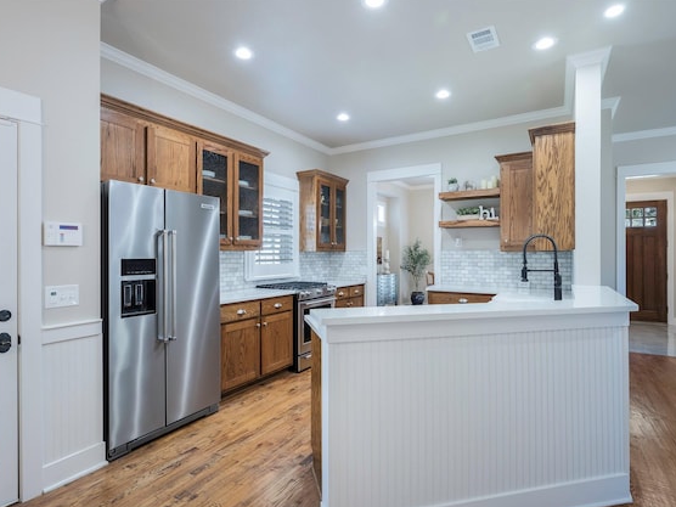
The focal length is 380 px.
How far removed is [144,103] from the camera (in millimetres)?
3378

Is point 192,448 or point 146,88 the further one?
point 146,88

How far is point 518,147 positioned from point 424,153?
1.18m

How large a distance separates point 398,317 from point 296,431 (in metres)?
1.63

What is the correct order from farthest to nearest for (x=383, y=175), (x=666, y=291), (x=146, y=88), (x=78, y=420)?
1. (x=666, y=291)
2. (x=383, y=175)
3. (x=146, y=88)
4. (x=78, y=420)

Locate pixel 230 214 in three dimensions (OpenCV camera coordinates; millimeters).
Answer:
(-1106, -399, 3846)

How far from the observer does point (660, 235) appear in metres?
7.06

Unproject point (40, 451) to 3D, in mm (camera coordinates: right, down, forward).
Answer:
(-1645, 1095, 2060)

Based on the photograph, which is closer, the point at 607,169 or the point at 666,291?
the point at 607,169

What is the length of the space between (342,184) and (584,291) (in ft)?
12.2

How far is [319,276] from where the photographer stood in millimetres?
5712

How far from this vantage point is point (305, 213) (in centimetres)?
526

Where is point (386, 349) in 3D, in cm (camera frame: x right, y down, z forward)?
(22, 44, 172)

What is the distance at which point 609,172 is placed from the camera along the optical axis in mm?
4260

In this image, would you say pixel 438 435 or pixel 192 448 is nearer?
pixel 438 435

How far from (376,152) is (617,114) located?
9.78 feet

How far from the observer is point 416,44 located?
3.03 meters

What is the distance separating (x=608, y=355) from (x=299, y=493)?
1790 mm

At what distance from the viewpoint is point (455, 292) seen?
4597 mm

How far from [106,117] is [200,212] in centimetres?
94

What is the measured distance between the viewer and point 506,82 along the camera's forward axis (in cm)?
371

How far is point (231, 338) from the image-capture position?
3.39 metres

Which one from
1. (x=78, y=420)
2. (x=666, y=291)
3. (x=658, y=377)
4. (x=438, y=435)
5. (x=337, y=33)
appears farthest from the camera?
(x=666, y=291)
